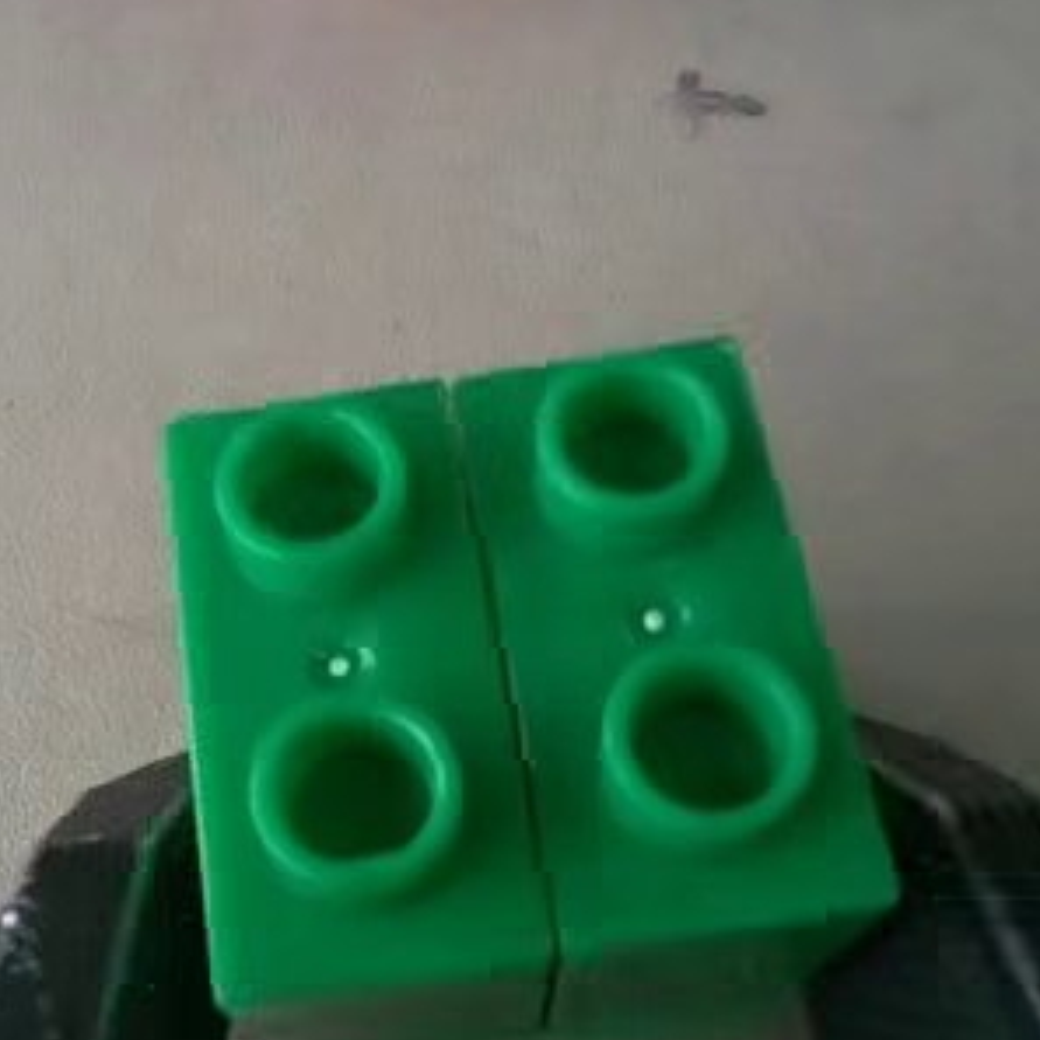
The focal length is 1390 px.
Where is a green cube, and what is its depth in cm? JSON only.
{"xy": [358, 782], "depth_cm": 7.4}
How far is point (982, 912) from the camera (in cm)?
6.9
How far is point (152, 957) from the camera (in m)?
0.07
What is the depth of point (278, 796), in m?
0.07
